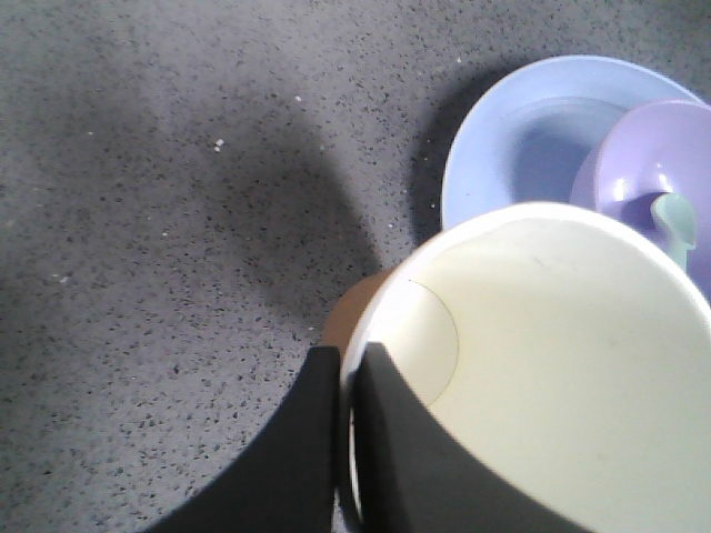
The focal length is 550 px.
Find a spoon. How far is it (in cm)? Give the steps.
Position in the image: (672, 211)
Edge pixels: (664, 193), (688, 252)
Size in pixels = √((688 - 664)² + (252 - 193)²) = 64 px
Actual size ≈ 3.7 cm
Distance = focal length · actual size / size in pixels = 550 · 3.7 / 64 = 31.8 cm
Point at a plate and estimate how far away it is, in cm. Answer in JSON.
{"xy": [522, 144], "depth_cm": 32.8}
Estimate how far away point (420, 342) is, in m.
0.20
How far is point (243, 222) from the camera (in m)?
0.29
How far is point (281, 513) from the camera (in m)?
0.06
